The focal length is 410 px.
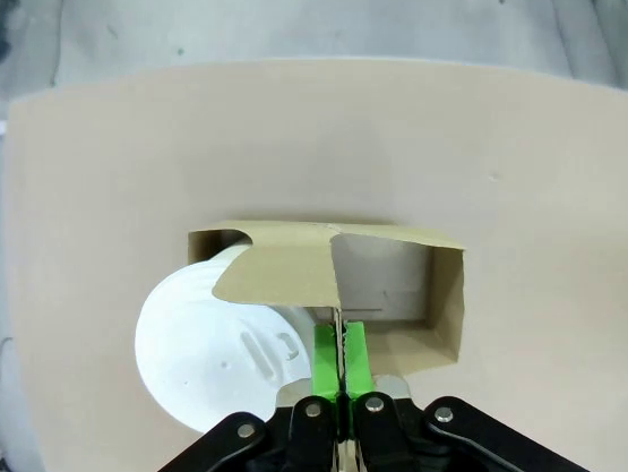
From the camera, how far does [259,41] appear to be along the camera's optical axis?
1248 mm

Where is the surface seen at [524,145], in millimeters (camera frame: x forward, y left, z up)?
(403, -230, 101)

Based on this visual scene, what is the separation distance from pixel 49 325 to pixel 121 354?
10.7cm

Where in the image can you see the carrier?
[384,238]

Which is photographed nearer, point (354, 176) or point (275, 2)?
point (354, 176)

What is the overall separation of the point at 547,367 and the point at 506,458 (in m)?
0.415

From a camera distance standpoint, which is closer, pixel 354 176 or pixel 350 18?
pixel 354 176

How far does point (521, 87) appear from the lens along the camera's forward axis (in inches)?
15.74

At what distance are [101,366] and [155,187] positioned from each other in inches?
8.61

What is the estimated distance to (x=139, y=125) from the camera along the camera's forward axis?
1.345 feet

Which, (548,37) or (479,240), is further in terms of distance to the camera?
(548,37)

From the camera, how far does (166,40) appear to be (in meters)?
1.264

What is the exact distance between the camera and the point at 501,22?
120.5cm

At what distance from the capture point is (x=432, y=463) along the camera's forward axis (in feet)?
0.302

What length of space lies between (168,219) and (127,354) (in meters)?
0.162

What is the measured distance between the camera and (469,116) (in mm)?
403

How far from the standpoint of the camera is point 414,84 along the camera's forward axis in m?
0.402

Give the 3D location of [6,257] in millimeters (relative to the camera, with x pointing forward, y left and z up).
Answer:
(418, 391, -23)
